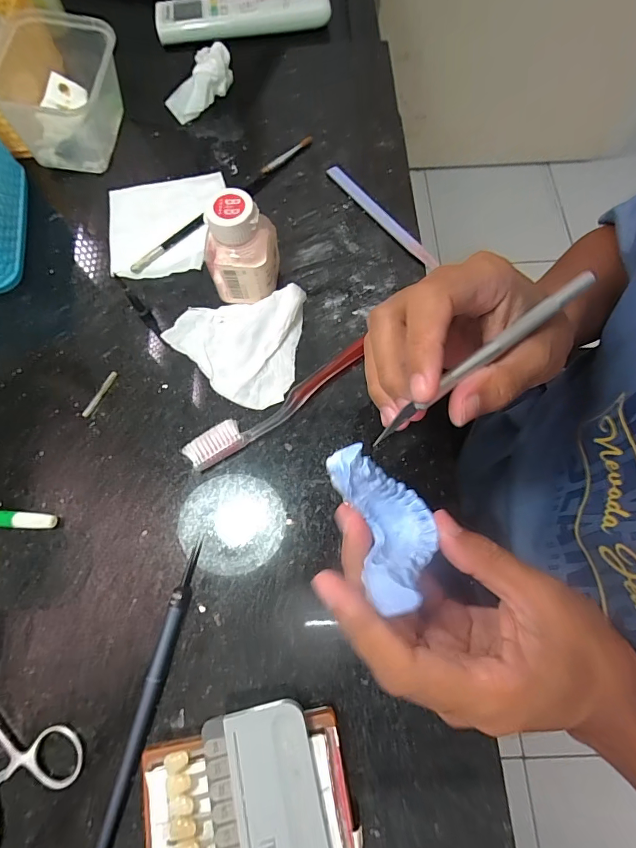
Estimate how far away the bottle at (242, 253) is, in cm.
27.4
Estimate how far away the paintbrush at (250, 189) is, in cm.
33.1
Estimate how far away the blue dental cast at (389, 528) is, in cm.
17.8
